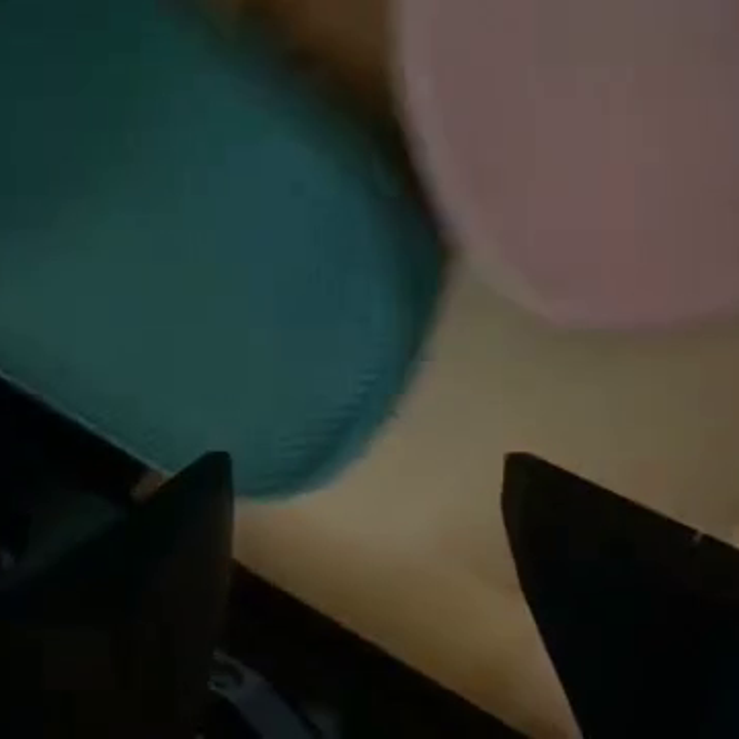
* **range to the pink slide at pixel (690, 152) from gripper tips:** 85 mm.
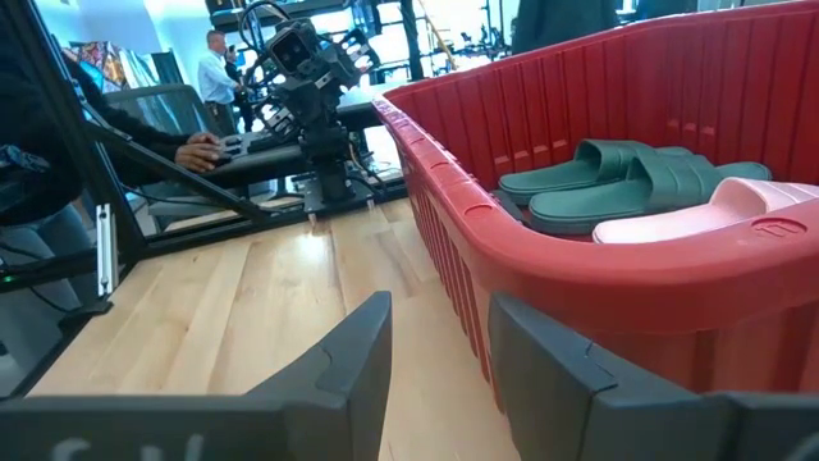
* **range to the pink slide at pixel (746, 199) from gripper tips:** 410 mm.
